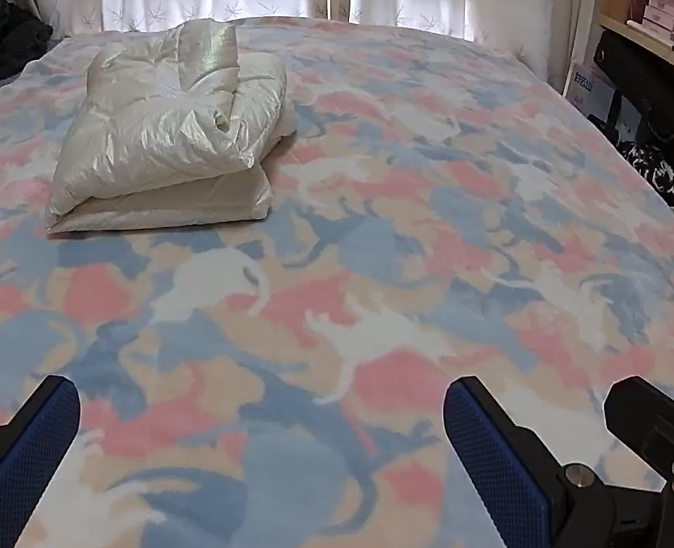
what is distance of the surface at [519, 317] to the camera
[inches] Roughly is fine. Answer: Approximately 18in.
Do you see a bed anywhere? Answer yes or no. Answer: Yes.
How long would a straight line from the surface at [489, 423] to the surface at [146, 307] be, in inches? Roughly is fine. Answer: Approximately 15in.
